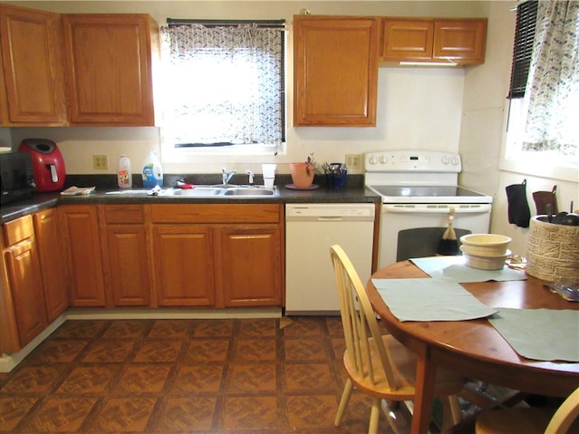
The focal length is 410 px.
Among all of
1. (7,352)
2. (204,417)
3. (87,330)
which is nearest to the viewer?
(204,417)

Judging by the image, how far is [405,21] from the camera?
2696 millimetres

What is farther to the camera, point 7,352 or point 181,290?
point 181,290

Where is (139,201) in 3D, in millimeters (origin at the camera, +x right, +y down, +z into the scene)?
(-959, -98, 2616)

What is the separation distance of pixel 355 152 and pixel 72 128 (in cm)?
212

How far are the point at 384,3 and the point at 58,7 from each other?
2.30m

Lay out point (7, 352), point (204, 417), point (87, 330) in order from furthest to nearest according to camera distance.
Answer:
1. point (87, 330)
2. point (7, 352)
3. point (204, 417)

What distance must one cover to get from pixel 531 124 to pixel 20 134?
10.8ft

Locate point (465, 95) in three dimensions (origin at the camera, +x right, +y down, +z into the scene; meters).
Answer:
(1.31, -0.91, 3.07)

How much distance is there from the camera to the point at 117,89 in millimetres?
2706

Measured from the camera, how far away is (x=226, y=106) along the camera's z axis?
9.94 ft

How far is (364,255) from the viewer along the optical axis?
8.92ft

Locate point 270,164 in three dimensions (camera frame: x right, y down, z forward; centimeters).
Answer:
(-14, -40, 309)

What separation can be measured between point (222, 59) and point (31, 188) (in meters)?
1.53

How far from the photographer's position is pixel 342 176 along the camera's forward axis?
9.81 ft

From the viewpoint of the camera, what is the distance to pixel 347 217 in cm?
266

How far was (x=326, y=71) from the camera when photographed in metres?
2.73

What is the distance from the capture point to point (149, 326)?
2741 mm

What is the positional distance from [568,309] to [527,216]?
121 centimetres

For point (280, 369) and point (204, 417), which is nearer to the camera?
point (204, 417)

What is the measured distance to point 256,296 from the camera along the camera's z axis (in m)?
2.78

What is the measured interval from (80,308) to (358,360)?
2165 mm

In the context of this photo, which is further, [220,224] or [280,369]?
[220,224]
